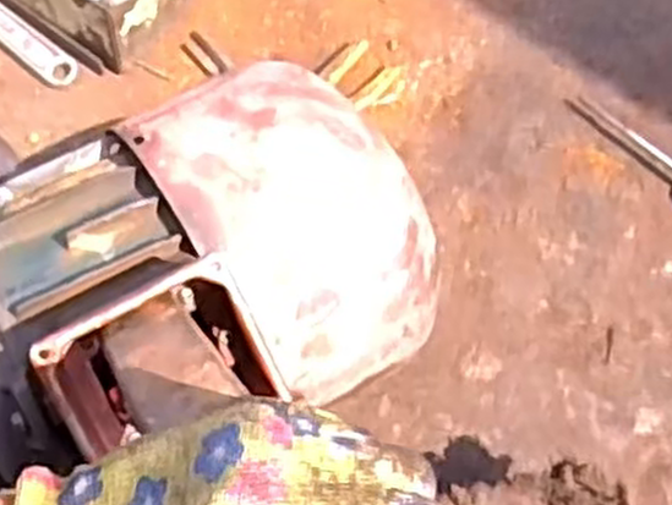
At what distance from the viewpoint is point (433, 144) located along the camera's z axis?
755 millimetres

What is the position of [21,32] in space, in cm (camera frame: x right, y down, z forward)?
(-26.1, -18.3, 78.1)

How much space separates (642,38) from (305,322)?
46.5 cm

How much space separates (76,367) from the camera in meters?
0.461

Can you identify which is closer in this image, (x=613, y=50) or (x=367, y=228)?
(x=367, y=228)

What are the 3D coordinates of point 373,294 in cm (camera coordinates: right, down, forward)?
(1.9, 2.1, 51.4)

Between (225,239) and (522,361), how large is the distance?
10.76 inches

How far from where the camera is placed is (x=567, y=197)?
73.9 cm

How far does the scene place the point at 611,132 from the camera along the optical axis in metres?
0.766

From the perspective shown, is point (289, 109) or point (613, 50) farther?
point (613, 50)

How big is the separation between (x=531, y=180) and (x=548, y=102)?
0.076m

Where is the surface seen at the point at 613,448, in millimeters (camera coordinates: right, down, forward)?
(175, 123, 654)

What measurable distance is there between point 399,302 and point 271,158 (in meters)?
0.103

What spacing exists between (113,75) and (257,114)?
0.300 meters

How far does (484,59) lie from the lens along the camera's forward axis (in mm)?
798

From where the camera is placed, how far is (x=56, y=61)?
766 mm

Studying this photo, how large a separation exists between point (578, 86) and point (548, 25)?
0.219ft

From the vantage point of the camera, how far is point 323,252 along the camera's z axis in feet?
1.639

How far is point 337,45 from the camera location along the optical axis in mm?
792

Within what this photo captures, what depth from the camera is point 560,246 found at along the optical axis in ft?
2.363
